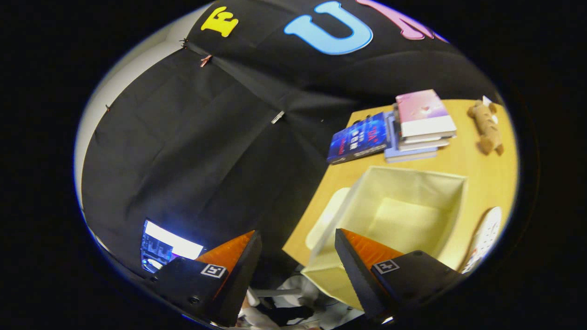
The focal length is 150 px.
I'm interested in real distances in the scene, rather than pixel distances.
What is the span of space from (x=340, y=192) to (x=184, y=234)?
2.795 feet

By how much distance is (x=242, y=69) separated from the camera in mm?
689

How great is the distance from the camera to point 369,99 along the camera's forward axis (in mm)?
629

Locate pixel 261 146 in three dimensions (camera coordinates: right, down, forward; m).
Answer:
(-0.182, -0.119, 0.849)

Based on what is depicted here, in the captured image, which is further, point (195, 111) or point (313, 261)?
point (195, 111)

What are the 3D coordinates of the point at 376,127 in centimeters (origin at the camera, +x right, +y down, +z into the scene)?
(28.3, -15.2, 45.6)

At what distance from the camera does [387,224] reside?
0.298m

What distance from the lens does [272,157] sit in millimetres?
882

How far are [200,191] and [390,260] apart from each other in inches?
32.53

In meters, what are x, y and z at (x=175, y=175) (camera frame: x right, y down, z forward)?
(-0.605, 0.054, 0.607)

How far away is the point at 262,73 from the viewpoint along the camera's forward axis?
27.63 inches

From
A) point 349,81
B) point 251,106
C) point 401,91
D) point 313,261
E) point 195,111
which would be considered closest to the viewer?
point 313,261

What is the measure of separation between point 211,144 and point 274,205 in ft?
1.779

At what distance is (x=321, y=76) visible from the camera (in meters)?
0.617

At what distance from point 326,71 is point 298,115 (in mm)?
375

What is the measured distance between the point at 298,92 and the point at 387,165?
2.144 feet

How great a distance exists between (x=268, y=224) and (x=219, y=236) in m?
0.316

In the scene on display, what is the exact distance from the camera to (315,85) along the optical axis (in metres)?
0.693

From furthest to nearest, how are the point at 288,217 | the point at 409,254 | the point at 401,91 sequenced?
1. the point at 288,217
2. the point at 401,91
3. the point at 409,254

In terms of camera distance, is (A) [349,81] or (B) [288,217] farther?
(B) [288,217]

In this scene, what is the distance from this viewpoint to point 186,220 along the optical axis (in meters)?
0.623

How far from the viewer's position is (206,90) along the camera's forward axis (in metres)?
0.665

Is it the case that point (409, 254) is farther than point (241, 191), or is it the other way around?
point (241, 191)
